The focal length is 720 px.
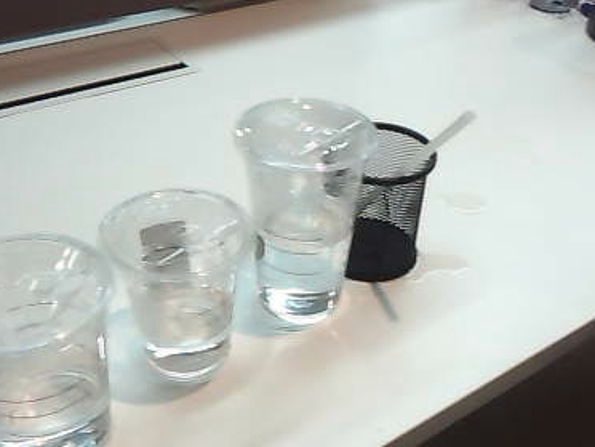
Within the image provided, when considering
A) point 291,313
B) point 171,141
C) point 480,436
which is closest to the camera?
point 291,313

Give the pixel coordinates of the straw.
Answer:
(448,132)

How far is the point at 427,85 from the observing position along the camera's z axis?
0.89 metres

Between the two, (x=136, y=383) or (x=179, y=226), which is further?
(x=136, y=383)

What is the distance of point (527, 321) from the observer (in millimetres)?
559

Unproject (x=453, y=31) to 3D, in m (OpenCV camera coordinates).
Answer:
(0.218, -0.267, 1.037)

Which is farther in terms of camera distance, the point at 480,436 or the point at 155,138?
the point at 480,436

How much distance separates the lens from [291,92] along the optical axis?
2.824 feet

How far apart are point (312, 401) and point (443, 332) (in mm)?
124

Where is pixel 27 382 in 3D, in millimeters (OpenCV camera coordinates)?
(-137, 81, 369)

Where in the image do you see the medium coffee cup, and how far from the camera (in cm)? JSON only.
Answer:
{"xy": [29, 354], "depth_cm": 35.5}

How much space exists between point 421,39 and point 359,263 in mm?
524

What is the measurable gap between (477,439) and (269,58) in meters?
0.87

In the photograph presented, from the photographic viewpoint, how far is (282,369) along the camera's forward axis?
507mm

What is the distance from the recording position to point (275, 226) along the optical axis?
0.49 m

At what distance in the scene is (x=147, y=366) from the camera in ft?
1.65

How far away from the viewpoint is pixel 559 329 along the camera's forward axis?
552 millimetres

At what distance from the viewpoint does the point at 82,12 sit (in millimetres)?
929

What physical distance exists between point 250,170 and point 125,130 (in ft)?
1.07
